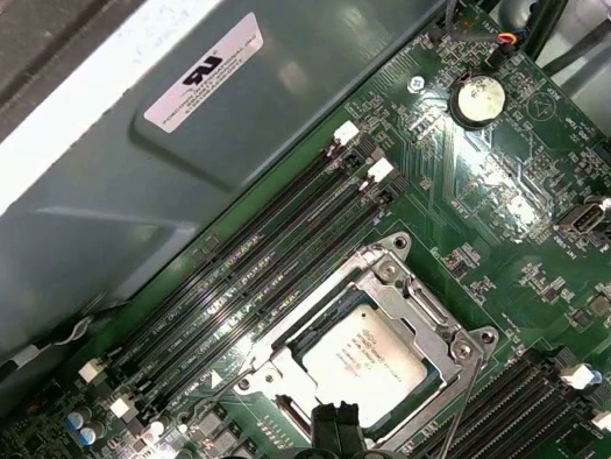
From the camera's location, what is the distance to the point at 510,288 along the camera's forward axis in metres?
0.202

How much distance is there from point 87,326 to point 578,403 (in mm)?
208

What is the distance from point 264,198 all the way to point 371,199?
0.047 meters

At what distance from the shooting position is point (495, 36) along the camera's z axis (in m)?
0.187

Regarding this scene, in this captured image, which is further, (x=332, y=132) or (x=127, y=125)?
(x=332, y=132)

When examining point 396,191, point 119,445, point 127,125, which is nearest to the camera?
point 127,125

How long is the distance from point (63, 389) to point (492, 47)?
24.9 centimetres

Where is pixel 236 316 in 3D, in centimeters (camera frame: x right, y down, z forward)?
(-3.1, 3.9, 20.5)

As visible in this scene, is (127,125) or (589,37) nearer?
(127,125)

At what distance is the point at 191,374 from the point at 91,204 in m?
0.121

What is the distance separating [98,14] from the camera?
5.8 cm

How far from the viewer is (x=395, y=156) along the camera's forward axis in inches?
8.08

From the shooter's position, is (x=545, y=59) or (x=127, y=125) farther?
(x=545, y=59)

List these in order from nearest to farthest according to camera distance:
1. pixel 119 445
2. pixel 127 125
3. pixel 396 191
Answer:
pixel 127 125 → pixel 396 191 → pixel 119 445

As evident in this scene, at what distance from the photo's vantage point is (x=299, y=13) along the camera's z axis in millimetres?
107

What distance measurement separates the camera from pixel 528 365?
19.4 centimetres

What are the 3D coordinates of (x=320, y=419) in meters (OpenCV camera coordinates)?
(0.005, 0.058, 0.140)

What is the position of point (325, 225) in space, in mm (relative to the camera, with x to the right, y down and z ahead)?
(8, -2, 203)

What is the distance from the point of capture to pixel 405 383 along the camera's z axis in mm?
194

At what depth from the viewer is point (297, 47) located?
0.122 metres

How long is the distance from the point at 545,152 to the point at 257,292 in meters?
0.140

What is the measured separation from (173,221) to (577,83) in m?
0.193

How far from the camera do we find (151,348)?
20.4cm
